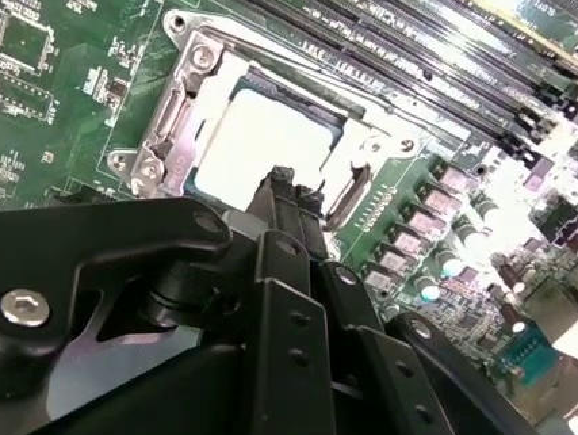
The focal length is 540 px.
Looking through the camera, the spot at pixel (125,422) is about 0.064 m away.
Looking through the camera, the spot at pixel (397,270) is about 0.230 m away.
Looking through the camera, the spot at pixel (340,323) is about 0.106 m away.
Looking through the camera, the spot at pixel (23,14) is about 0.178 m away.
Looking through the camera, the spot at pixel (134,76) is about 0.190 m away.
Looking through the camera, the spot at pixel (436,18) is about 0.186 m away.
